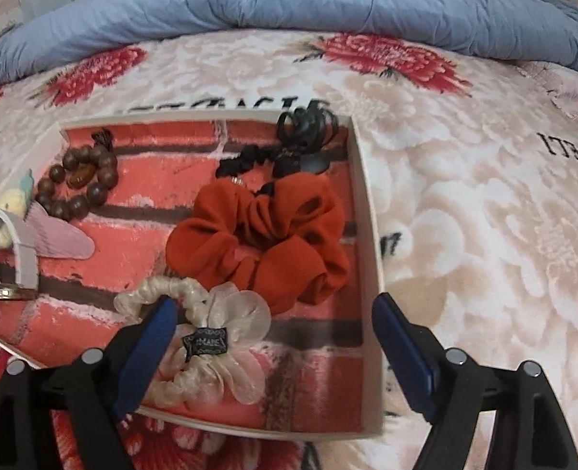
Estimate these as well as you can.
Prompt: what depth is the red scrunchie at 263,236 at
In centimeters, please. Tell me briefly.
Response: The red scrunchie at 263,236 has a depth from the camera of 17.5 cm.

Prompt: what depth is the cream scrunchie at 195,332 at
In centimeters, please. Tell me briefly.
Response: The cream scrunchie at 195,332 has a depth from the camera of 14.0 cm.

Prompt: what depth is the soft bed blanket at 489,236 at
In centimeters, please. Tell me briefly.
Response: The soft bed blanket at 489,236 has a depth from the camera of 19.4 cm.

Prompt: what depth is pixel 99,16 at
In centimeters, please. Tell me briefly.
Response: Pixel 99,16 has a depth from the camera of 45.2 cm.

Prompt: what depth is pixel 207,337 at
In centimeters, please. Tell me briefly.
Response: Pixel 207,337 has a depth from the camera of 13.6 cm.

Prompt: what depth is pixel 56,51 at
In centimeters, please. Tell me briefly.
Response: Pixel 56,51 has a depth from the camera of 46.7 cm.

